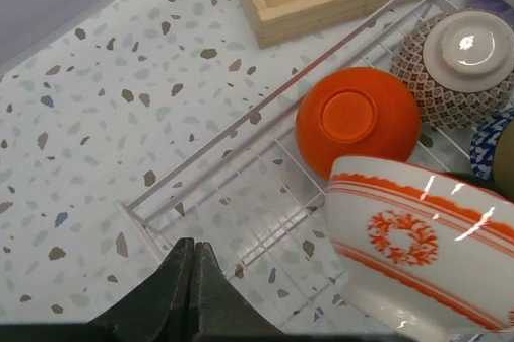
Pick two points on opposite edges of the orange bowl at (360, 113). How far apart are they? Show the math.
Actual span: about 10.5 cm
Edges: (296, 133), (416, 105)
Span in pixels = sqrt((416 - 296)^2 + (133 - 105)^2) = 123 px
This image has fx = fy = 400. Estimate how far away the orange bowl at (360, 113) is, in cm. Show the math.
Depth = focal length * actual span / span in pixels = 400 * 10.5 / 123 = 34.1 cm
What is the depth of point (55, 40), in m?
0.520
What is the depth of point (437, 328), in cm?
16.3
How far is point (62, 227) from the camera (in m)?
0.441
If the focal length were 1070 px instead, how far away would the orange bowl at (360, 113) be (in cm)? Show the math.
Depth = focal length * actual span / span in pixels = 1070 * 10.5 / 123 = 91.3 cm
